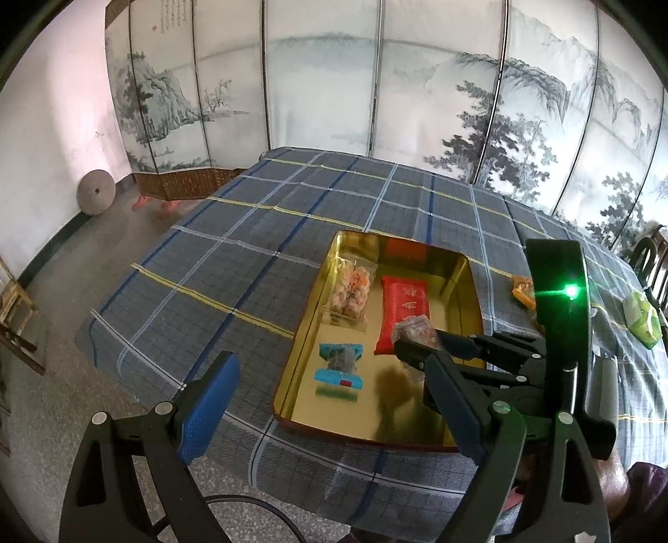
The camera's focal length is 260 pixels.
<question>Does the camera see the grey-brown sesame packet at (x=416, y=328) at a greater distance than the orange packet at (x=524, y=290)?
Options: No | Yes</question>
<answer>No</answer>
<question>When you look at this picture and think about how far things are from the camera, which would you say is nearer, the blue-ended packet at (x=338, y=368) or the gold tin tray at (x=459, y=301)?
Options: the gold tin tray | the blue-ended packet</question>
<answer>the blue-ended packet</answer>
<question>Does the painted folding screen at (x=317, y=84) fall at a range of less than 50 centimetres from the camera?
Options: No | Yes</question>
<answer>No</answer>
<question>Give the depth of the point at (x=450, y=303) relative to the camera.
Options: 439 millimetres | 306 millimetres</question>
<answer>306 millimetres</answer>
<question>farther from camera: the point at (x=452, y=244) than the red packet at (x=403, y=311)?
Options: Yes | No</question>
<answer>Yes</answer>
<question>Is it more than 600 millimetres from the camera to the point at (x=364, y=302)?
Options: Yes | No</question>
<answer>No</answer>
